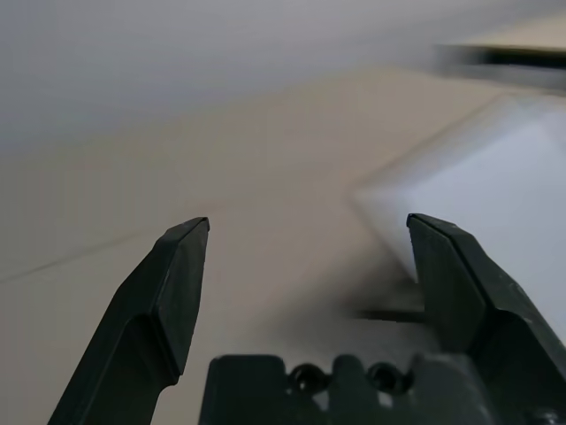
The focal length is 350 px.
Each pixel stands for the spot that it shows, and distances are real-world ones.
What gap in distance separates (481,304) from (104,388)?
0.268 feet

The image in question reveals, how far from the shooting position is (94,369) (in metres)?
0.063

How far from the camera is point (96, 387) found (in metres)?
0.061

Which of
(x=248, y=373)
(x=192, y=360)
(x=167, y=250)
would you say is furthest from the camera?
(x=192, y=360)

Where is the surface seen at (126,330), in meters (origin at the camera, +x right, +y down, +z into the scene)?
(-0.033, 0.024, 0.072)

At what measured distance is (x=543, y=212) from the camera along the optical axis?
32.1 centimetres

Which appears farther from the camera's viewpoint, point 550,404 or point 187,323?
point 187,323

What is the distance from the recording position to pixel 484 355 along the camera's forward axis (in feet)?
0.283

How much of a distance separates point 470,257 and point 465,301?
0.46 inches

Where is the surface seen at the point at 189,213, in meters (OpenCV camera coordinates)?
(-0.123, -0.002, 0.448)

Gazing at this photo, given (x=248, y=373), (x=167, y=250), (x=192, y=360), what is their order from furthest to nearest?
(x=192, y=360) → (x=167, y=250) → (x=248, y=373)

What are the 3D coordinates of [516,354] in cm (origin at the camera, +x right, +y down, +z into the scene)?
(5.1, 3.1, 7.8)

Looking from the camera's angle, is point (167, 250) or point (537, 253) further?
point (537, 253)

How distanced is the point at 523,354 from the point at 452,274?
2.6 cm

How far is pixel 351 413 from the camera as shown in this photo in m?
0.056

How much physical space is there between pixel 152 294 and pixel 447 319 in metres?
0.079

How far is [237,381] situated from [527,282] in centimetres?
29.8

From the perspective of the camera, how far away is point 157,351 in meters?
0.082

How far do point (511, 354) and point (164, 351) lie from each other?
7.9 cm

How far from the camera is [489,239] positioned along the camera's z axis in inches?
11.21

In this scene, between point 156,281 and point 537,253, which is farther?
point 537,253

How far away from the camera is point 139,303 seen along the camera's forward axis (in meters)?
0.076

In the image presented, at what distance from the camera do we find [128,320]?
0.073 meters
